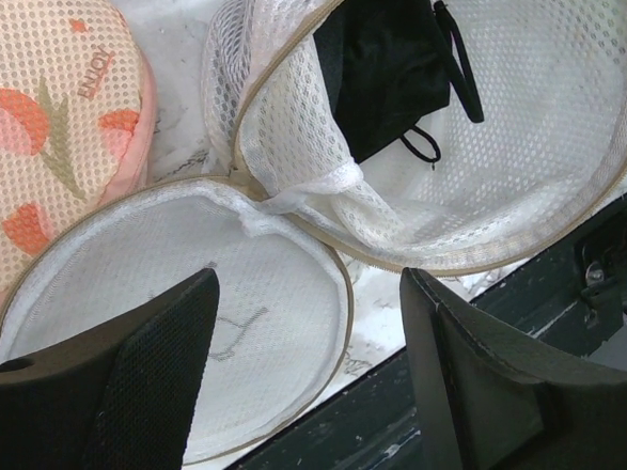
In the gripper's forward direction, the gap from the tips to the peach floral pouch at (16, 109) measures 7.1 cm.
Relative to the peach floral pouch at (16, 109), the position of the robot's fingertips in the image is lower.
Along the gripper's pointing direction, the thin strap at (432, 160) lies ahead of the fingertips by 13.6 cm.
